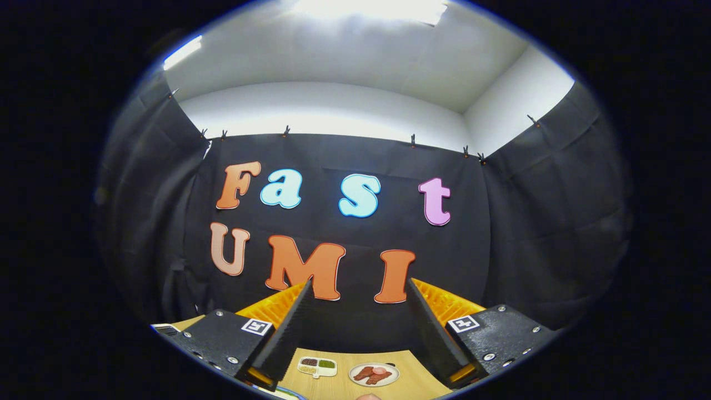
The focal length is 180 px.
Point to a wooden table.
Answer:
(411, 383)

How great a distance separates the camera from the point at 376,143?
3.076 feet

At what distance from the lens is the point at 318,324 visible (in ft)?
2.038

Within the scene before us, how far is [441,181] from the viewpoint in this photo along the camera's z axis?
0.873 m

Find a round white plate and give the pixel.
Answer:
(374, 373)

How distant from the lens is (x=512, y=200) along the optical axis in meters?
0.673

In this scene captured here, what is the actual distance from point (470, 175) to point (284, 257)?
3.533 feet

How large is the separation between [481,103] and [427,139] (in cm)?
109.9

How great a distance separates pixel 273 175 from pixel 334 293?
69.8 centimetres

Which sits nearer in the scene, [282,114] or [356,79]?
[282,114]

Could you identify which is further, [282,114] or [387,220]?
[282,114]

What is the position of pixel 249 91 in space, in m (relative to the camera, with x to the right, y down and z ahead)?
(-1.460, -1.738, 1.570)

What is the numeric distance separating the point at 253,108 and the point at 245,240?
5.838ft

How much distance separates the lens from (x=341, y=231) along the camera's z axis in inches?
29.76

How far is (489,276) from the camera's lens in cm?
70.3

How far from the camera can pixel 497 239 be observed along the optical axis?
2.383 ft

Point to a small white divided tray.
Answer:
[318,365]

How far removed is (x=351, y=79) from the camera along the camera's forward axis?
1.767 meters

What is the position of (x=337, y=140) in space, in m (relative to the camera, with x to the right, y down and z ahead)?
(-0.129, -0.421, 0.939)

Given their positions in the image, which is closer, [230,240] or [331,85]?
[230,240]
